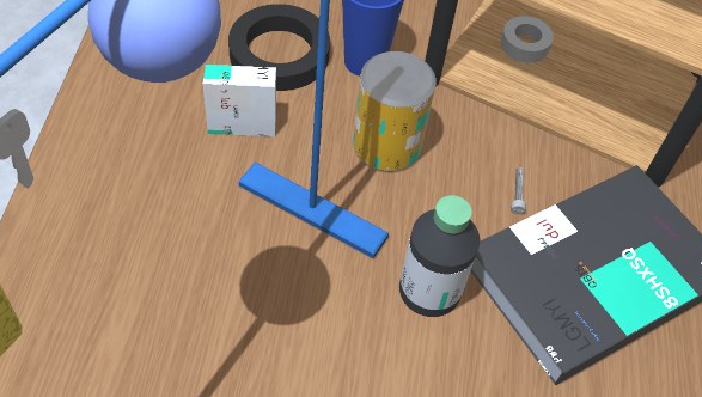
range to pixel (250, 46) (cm) = 100
distance from camera to the ball at (157, 18) (cm) = 41
the can at (392, 110) camera depth (cm) = 82
far object pixel (220, 97) vs pixel (584, 53) = pixel (584, 53)
